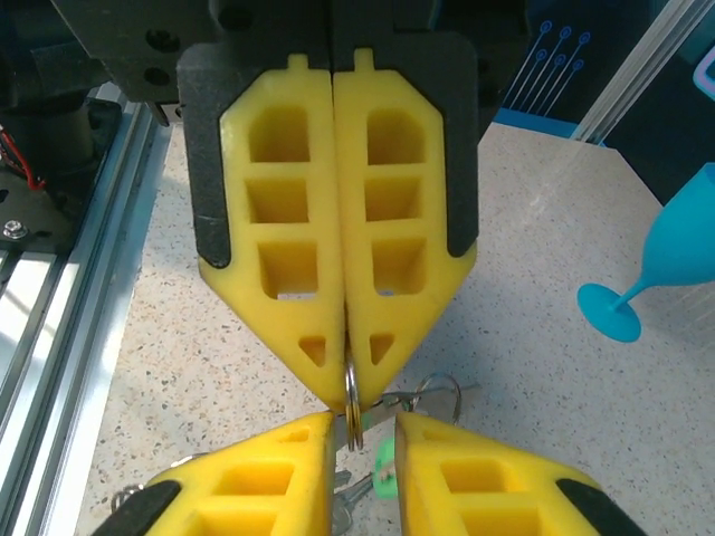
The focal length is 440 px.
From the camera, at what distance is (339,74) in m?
0.077

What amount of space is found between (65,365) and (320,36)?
0.945 ft

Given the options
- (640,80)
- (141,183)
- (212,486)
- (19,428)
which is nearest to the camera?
(212,486)

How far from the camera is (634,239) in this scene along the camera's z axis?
580 mm

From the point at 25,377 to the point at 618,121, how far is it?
0.901 meters

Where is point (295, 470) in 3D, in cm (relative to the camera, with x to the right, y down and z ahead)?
(-1.0, 3.1, 6.7)

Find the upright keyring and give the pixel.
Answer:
(351, 412)

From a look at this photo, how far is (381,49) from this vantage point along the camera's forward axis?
7.7cm

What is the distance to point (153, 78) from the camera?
9.7cm

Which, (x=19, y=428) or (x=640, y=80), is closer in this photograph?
(x=19, y=428)

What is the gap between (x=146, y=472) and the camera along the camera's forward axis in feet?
0.823

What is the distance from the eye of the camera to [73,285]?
314mm

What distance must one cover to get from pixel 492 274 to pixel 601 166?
1.297 feet

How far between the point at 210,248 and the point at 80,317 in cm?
28.3

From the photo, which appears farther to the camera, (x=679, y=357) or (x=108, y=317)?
(x=679, y=357)

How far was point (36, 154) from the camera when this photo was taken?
33.2cm

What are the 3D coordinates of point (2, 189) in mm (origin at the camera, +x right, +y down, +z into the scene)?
(-278, -65, 337)

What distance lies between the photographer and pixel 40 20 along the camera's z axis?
0.879 feet
